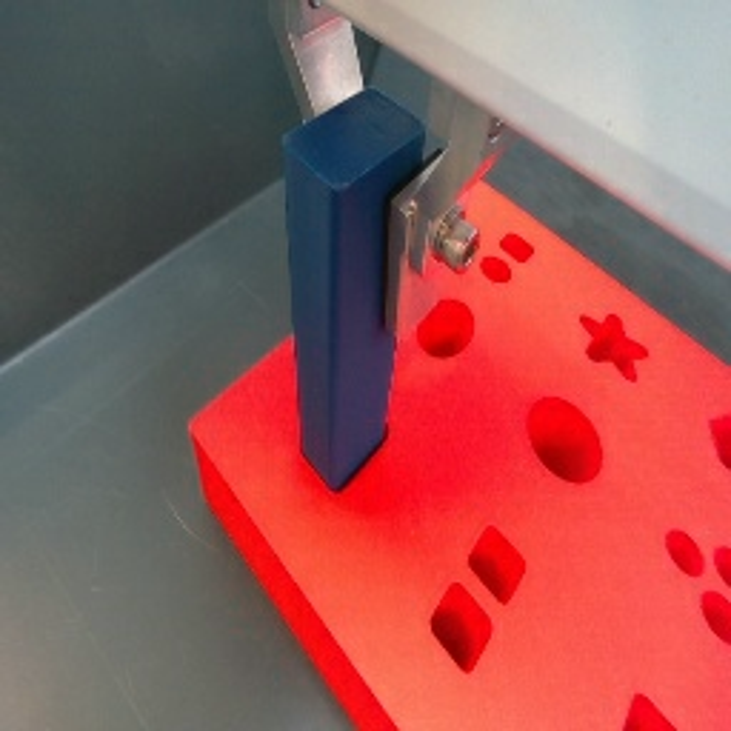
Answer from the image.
Which of these is closer to the viewer: the board near (344, 543) or the block near (344, 315)? -> the block
Okay, the spot at pixel (612, 164) versus the spot at pixel (84, 649): which one's closer to the camera? -> the spot at pixel (612, 164)
Let me know the depth of the spot at pixel (201, 332). -> approximately 27.4 cm
Say the depth of the spot at pixel (358, 269). -> approximately 12.2 cm
Depth estimate for the spot at pixel (304, 301), please. -> approximately 13.2 cm
If you measured straight from the block near (344, 315) to the spot at pixel (58, 101) with a ruler, what would you get? -> approximately 20.6 cm
please estimate depth for the spot at pixel (58, 101) -> approximately 23.1 cm
